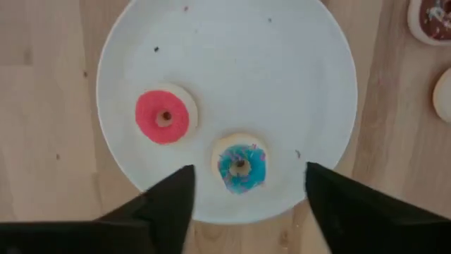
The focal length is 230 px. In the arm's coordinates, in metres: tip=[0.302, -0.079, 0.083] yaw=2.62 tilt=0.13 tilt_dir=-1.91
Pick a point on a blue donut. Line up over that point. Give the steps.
Blue donut: pixel (240, 152)
Spot straight below the gripper: (242, 129)
Offset right in the picture ~ -0.002 m
Offset up in the picture ~ -0.015 m
Picture right, in the arm's axes = (cos(yaw), sin(yaw)) = (cos(2.62), sin(2.62)) = (-0.867, 0.498)
Picture up, in the arm's axes = (-sin(yaw), cos(yaw)) = (-0.498, -0.867)
Move = offset right * picture right + offset up * picture up = -0.002 * (-0.867, 0.498) + (-0.015) * (-0.498, -0.867) = (0.009, 0.012) m
Target = tip + move = (0.302, -0.079) + (0.009, 0.012) = (0.311, -0.067) m
Length of the move = sqrt(0.009**2 + 0.012**2) = 0.015 m
Lined up already (within 0.02 m)? 0.015 < 0.02, so yes
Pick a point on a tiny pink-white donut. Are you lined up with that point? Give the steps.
Tiny pink-white donut: pixel (166, 109)
Spot straight below the gripper: (242, 129)
Offset right in the picture ~ -0.057 m
Offset up in the picture ~ 0.021 m
Picture right, in the arm's axes = (cos(yaw), sin(yaw)) = (cos(2.62), sin(2.62)) = (-0.867, 0.498)
Picture up, in the arm's axes = (-sin(yaw), cos(yaw)) = (-0.498, -0.867)
Move = offset right * picture right + offset up * picture up = -0.057 * (-0.867, 0.498) + 0.021 * (-0.498, -0.867) = (0.039, -0.047) m
Target = tip + move = (0.302, -0.079) + (0.039, -0.047) = (0.341, -0.126) m
Length of the move = sqrt(0.039**2 + (-0.047)**2) = 0.061 m
Lined up (within 0.02 m)? 0.061 >= 0.02, so no
